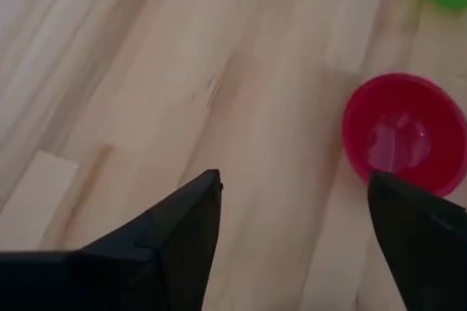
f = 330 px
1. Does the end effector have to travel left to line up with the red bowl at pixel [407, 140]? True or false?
false
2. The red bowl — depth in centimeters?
Roughly 33.3 cm from the viewpoint.
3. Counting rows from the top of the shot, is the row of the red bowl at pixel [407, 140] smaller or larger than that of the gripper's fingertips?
The row number is smaller for the red bowl at pixel [407, 140].
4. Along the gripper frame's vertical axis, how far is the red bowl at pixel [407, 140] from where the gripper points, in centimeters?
Move the gripper 6.8 cm down.
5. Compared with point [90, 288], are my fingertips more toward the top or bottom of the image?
The fingertips are closer to the top edge than point [90, 288].
